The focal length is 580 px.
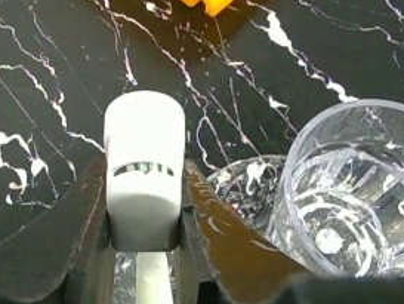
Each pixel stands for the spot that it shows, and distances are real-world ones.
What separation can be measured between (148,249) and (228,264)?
0.034 meters

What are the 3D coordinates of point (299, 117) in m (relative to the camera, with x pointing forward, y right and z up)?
(0.355, 0.058, 0.021)

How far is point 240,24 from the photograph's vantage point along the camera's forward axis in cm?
37.8

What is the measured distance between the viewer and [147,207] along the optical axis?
102mm

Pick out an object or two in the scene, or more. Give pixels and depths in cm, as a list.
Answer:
- white toothbrush (145,161): 10.1 cm

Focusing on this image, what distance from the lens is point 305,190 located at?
0.321 metres

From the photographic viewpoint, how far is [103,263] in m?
0.108

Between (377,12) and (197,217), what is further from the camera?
(377,12)

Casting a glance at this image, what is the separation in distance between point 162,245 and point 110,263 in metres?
0.017

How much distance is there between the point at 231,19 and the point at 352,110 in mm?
151

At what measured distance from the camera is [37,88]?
34.8cm

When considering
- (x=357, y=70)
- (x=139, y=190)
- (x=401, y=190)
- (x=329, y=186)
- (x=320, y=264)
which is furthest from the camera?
(x=357, y=70)

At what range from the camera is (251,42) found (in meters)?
0.373

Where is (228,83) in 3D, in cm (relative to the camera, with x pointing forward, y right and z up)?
(36.0, 1.6, 4.3)

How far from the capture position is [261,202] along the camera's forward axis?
329 mm

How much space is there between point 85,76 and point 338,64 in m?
0.160

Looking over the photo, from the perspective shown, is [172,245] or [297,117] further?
[297,117]

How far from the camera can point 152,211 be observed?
0.104 meters
